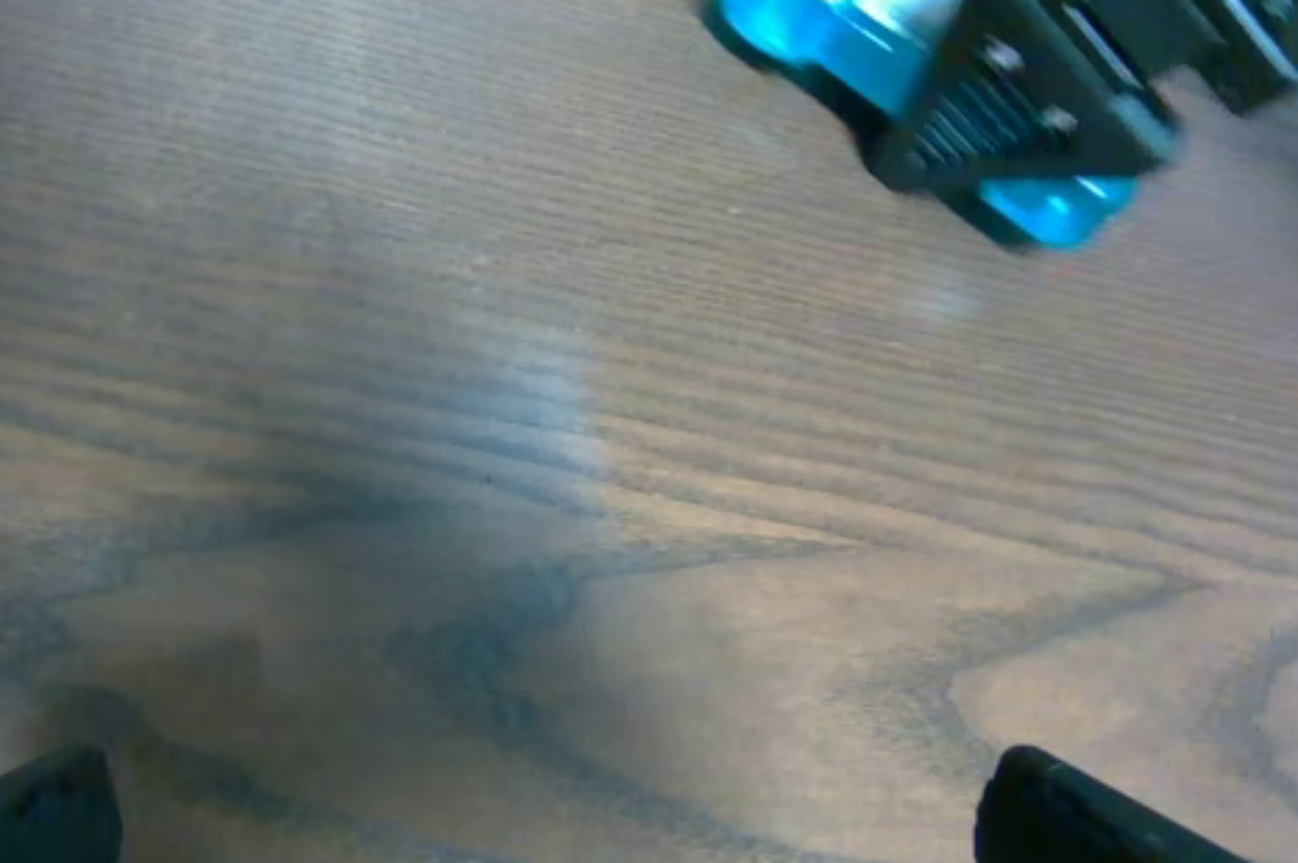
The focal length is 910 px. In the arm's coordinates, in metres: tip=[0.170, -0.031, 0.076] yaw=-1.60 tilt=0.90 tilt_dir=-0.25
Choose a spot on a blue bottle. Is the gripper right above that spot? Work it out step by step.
Blue bottle: pixel (853, 26)
Spot straight below the gripper: (410, 832)
Offset right in the picture ≈ 0.103 m
Offset up in the picture ≈ 0.207 m
Picture right, in the arm's axes = (cos(yaw), sin(yaw)) = (cos(-1.60), sin(-1.60)) = (-0.029, -1.000)
Picture up, in the arm's axes = (-sin(yaw), cos(yaw)) = (1.000, -0.029)
Move = offset right × picture right + offset up × picture up = 0.103 × (-0.029, -1.000) + 0.207 × (1.000, -0.029) = (0.204, -0.109) m
New position = tip + move = (0.170, -0.031) + (0.204, -0.109) = (0.374, -0.140) m
Distance to move = √(0.204² + (-0.109)²) = 0.231 m
Lined up (within 0.02 m)? 0.231 ≥ 0.02, so no
